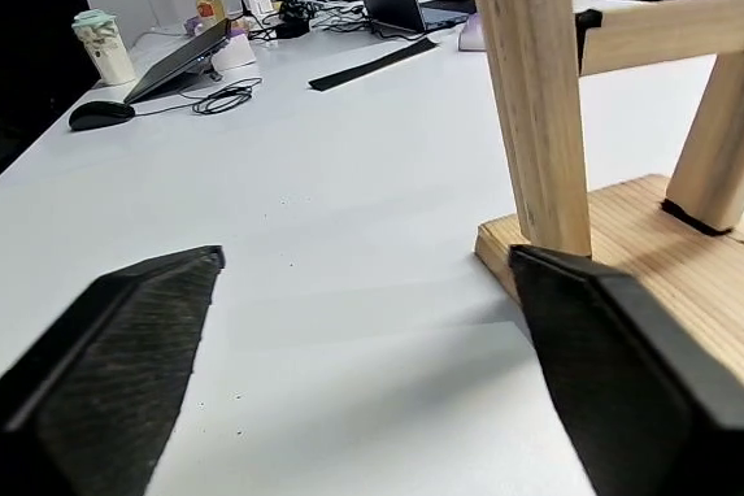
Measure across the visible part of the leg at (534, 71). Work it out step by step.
Actual size ~ 3.3 cm
Edge pixels: (492, 75), (576, 69)
Size in the image = sqrt((576 - 492)**2 + (75 - 69)**2) = 84 px
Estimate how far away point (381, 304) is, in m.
0.253
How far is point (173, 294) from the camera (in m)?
0.074
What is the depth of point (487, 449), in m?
0.175
